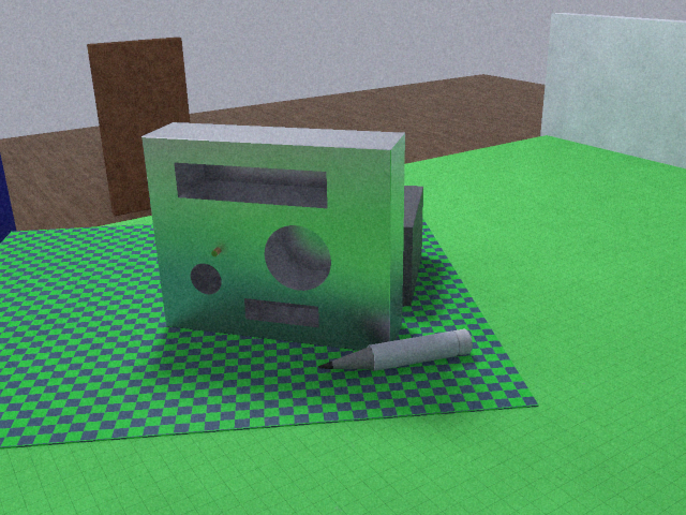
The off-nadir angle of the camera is 67 degrees.
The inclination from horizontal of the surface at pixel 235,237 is 90 degrees.
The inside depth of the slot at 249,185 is 1.6 in.
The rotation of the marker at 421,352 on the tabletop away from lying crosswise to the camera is 17 degrees.
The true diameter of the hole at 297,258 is 1.8 in.
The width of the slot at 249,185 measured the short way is 1.0 in.
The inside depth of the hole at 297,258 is 1.4 in.
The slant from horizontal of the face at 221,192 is 0 degrees.
